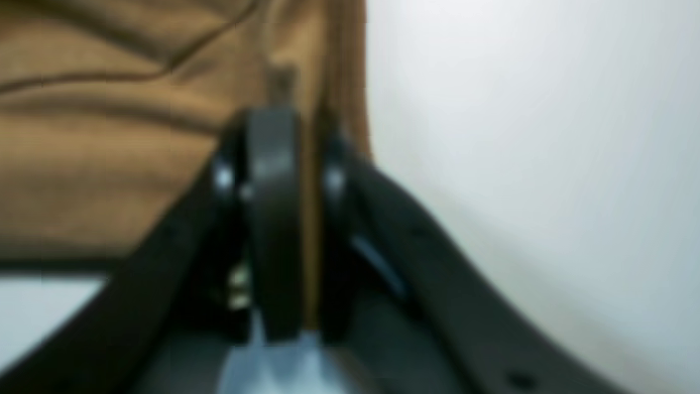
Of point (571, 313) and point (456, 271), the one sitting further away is point (571, 313).
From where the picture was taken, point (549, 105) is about 11.7 centimeters away.
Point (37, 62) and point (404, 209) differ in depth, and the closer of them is point (404, 209).
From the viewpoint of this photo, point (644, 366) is 11.5 centimeters away.
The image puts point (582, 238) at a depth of 11.8 centimeters.
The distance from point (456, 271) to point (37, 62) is 10.9 centimeters.
